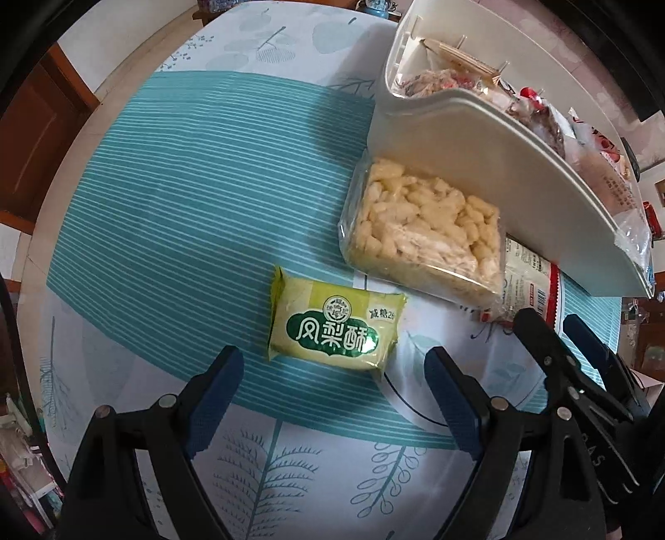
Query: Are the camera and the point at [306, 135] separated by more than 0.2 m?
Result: No
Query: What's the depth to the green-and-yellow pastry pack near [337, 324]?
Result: 0.121 m
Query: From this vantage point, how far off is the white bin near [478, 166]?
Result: 0.101 m
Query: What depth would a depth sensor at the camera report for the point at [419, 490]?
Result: 0.130 m
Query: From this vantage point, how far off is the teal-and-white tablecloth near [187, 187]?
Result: 0.137 m
